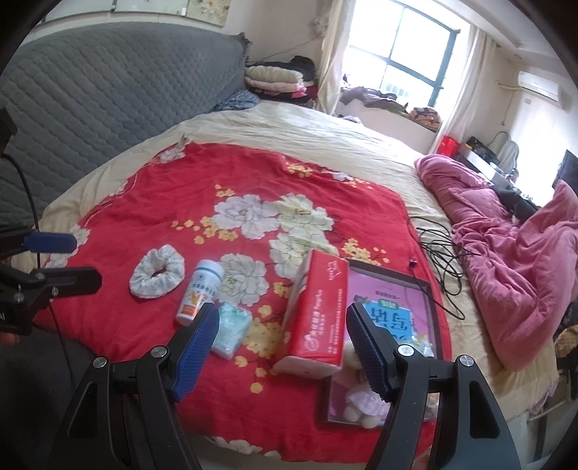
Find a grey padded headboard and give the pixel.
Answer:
(108, 90)

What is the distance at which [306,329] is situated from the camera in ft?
0.85

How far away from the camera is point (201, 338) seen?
0.304ft

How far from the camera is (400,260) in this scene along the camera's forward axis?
0.51m

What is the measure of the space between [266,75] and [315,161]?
136.4 cm

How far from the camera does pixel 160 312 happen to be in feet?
1.01

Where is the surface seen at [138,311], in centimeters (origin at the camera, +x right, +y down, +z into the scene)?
(-23.7, 10.5, 29.6)

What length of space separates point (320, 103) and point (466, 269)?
225.2cm

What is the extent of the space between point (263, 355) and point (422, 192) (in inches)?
38.93

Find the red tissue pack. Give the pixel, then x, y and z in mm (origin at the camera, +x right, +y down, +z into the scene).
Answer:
(316, 311), at (42, 83, 281)

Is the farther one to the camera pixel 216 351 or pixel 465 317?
pixel 465 317

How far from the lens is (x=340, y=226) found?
55.1cm

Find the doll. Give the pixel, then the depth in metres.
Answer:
[361, 401], 0.230 metres

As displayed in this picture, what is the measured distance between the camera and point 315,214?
22.26 inches

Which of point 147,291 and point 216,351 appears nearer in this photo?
point 216,351

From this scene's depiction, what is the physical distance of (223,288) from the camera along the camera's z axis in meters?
0.37

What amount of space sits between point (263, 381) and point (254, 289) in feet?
0.52

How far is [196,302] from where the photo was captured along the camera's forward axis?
0.30 m

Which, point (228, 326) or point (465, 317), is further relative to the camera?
point (465, 317)

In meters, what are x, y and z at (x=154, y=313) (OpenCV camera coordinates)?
(-0.210, 0.106, 0.304)
